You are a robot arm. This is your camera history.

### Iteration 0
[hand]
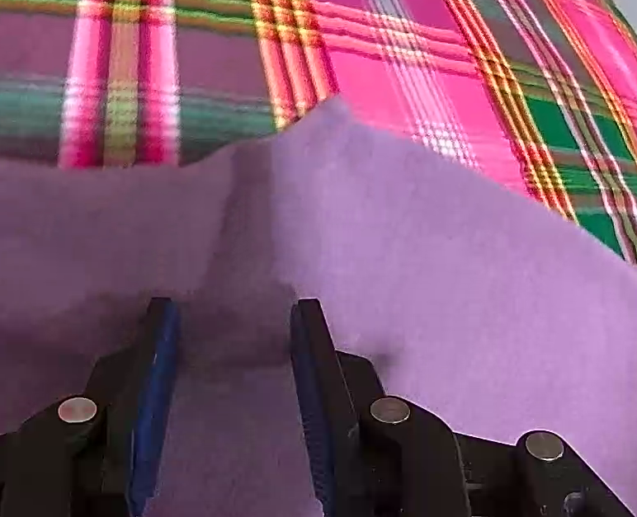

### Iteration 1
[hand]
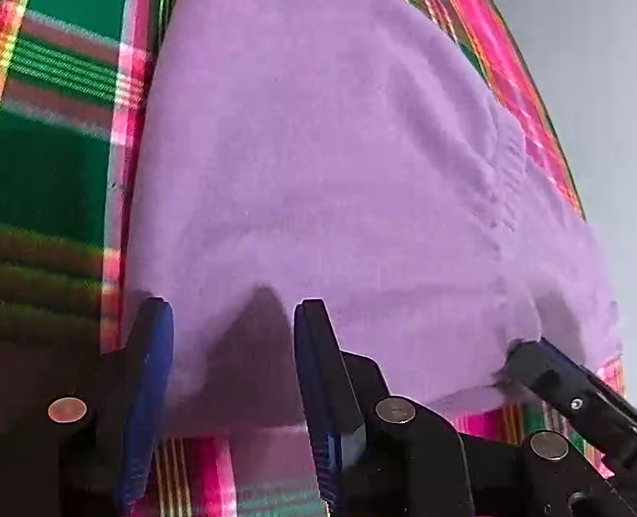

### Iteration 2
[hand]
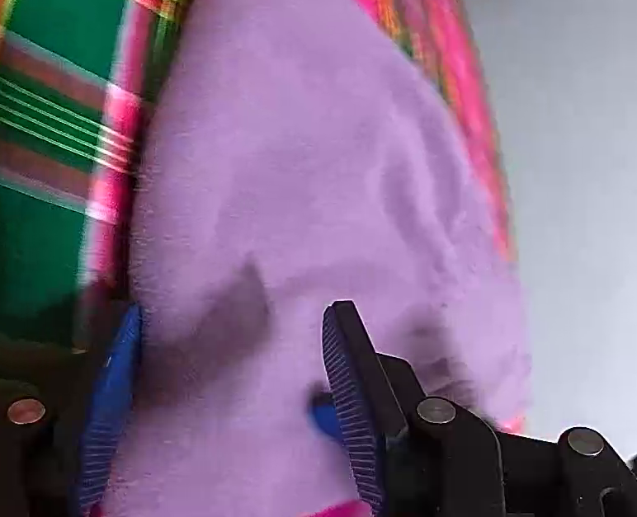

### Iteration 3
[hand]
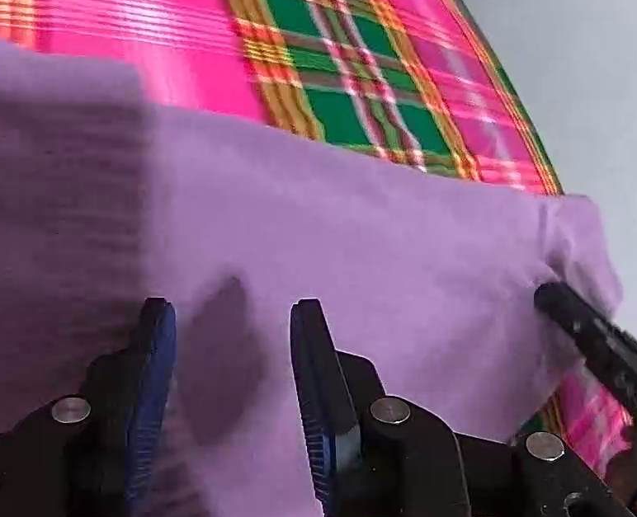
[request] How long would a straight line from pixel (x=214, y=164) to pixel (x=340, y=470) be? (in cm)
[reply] 12
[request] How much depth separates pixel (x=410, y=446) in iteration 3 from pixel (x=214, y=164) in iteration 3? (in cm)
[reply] 9
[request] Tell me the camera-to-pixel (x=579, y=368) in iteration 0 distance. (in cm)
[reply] 18
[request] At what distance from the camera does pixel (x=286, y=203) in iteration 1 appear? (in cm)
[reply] 16
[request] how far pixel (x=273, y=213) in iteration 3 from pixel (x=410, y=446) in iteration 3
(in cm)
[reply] 12
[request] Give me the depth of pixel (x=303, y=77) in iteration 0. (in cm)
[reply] 20
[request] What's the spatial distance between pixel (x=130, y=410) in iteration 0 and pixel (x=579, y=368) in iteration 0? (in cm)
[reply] 17
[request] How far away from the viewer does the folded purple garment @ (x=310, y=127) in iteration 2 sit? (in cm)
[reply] 18
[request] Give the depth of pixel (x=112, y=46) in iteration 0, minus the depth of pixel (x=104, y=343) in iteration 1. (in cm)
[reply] 4
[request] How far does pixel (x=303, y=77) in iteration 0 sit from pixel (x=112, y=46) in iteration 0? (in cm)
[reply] 8
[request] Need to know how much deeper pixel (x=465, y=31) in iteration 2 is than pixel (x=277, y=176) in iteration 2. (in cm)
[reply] 46
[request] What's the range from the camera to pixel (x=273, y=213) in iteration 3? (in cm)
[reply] 18
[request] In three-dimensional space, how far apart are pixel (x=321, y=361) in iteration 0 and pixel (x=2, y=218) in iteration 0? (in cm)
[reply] 9
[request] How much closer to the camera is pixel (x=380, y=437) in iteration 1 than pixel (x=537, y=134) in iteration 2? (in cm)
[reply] 109
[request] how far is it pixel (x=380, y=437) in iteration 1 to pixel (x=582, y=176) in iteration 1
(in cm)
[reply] 122
